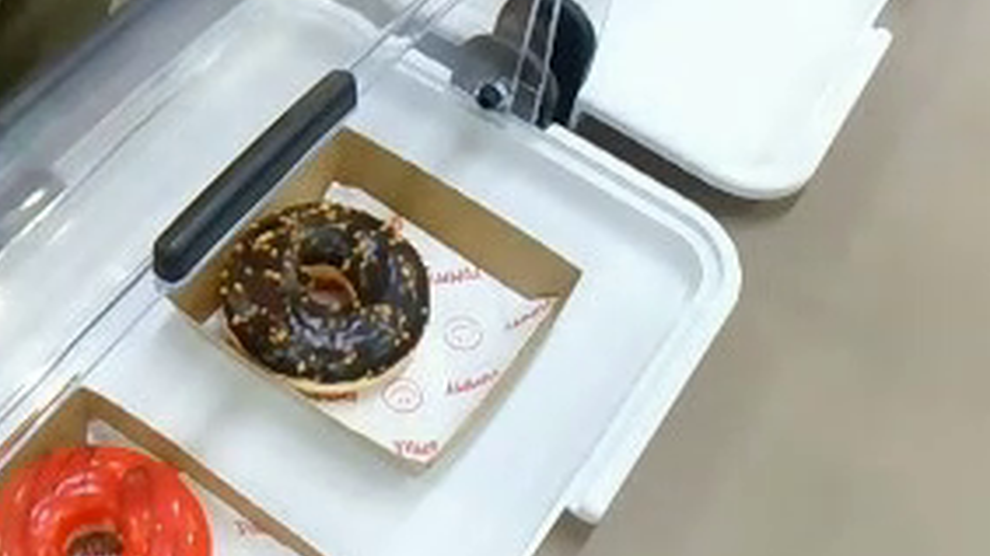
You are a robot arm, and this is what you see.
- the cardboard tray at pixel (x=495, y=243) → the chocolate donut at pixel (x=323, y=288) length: 8.9 centimetres
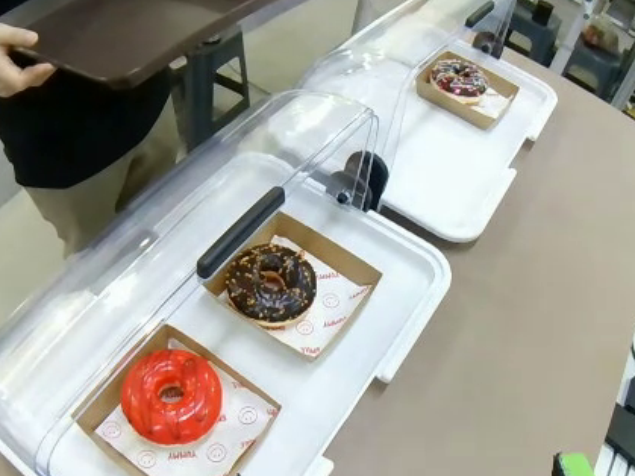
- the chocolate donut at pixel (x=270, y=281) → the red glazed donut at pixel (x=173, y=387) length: 14.8 centimetres
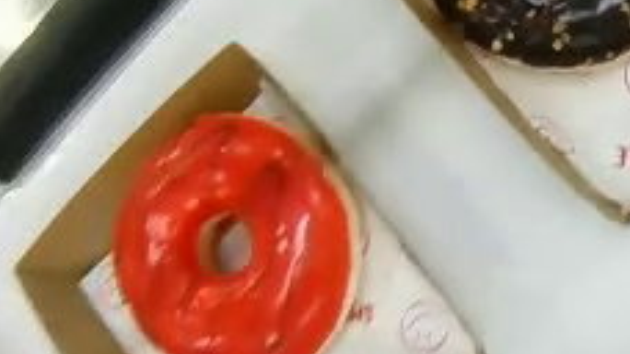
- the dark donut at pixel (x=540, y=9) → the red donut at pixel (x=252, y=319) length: 13.6 centimetres
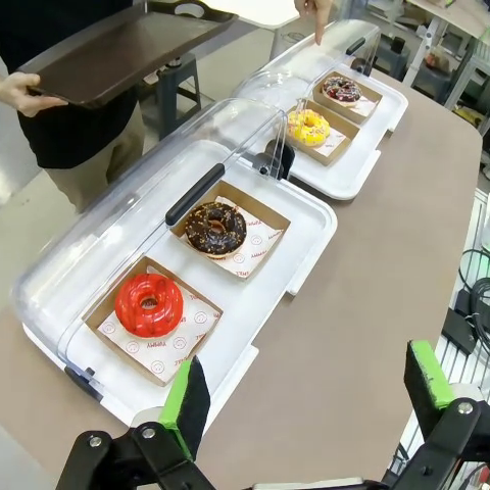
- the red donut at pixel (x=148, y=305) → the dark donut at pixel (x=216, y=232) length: 14.9 centimetres
